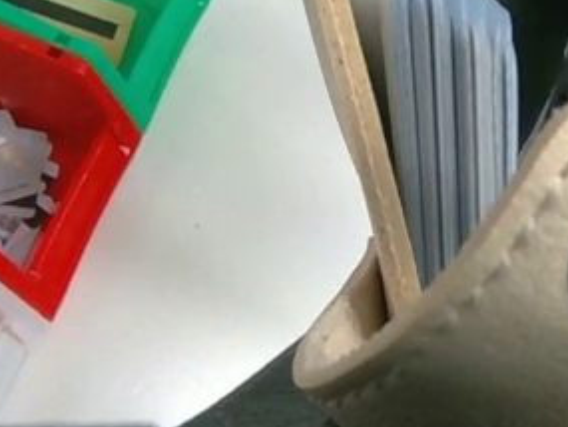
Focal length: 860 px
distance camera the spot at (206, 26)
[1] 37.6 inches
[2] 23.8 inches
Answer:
2
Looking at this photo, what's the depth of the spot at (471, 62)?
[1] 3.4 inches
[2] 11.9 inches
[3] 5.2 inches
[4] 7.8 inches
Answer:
1
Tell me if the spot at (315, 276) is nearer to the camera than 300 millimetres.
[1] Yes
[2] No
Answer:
2
